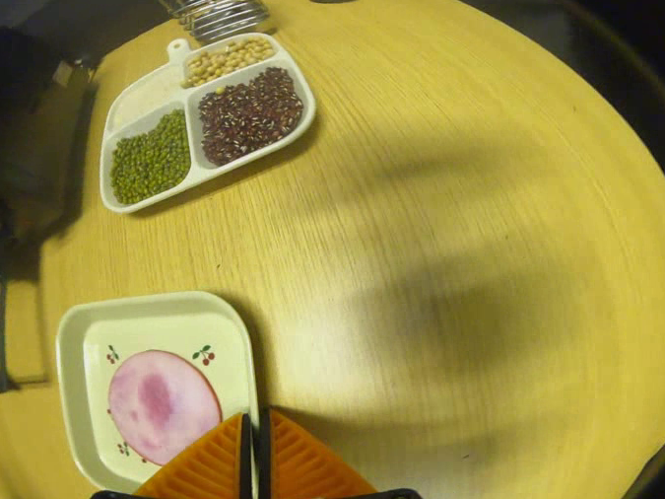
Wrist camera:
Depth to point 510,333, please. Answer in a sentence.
Along the camera's viewing axis, point 510,333 is 12.1cm out.
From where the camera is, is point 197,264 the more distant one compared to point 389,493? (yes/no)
yes
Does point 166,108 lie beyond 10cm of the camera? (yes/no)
yes
